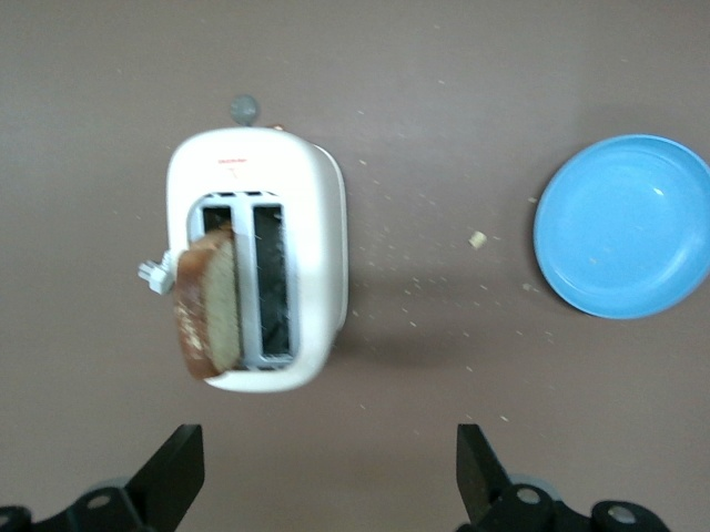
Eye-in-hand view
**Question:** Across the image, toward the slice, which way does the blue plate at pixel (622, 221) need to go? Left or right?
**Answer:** Left.

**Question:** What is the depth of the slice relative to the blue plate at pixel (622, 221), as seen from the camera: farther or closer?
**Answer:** Closer.

